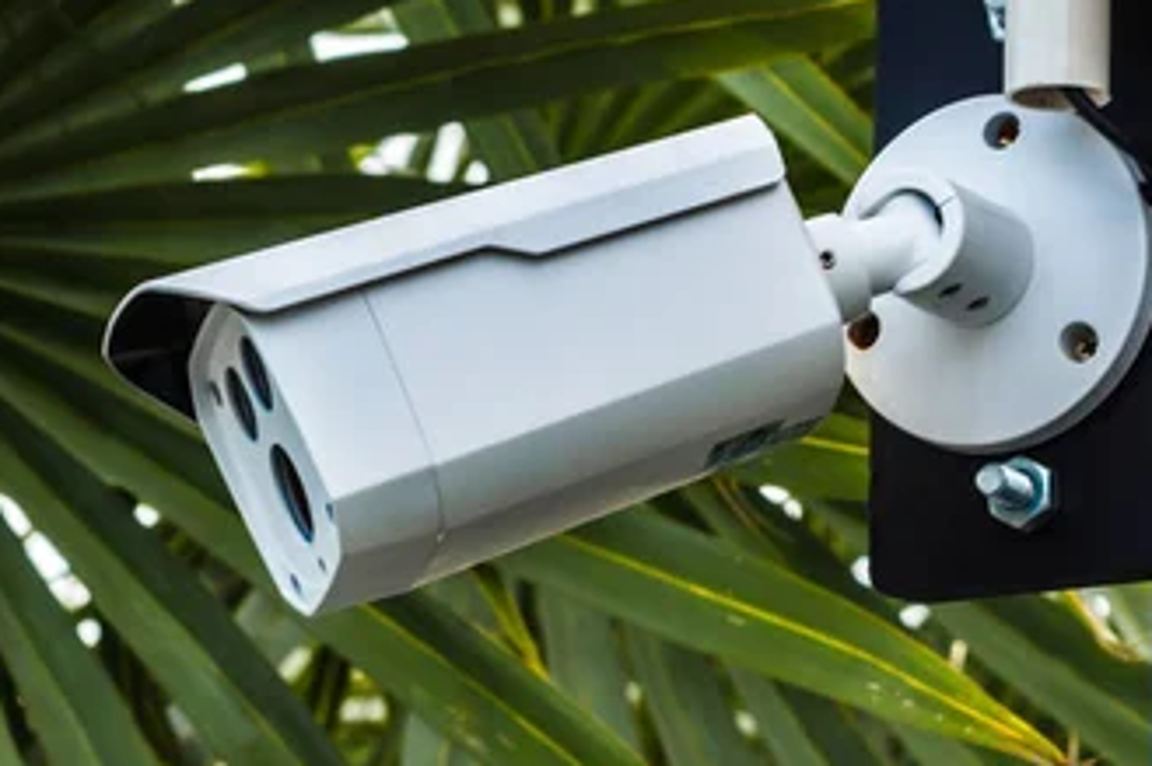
Operator: Depth of the white security camera from the viewer?
1) 645 cm
2) 1404 cm
3) 296 cm
4) 136 cm
Robot: 4
Operator: depth from camera for the camera mounting bracket
1) 212 cm
2) 146 cm
Robot: 2
Operator: Roughly how far is the camera mounting bracket near x=1006, y=278 from the white security camera near x=583, y=341 in the actual scene?
1) 15 cm
2) 9 cm
3) 6 cm
Robot: 1
Operator: How far does the point at x=663, y=302 lie from the point of view of this shot?
1) 261 cm
2) 495 cm
3) 137 cm
Robot: 3
Operator: Depth estimate for the point at x=992, y=257, please.
1) 74 cm
2) 146 cm
Robot: 2
Operator: Estimate depth: the point at x=709, y=313.
1) 96 cm
2) 283 cm
3) 138 cm
4) 197 cm
Robot: 3
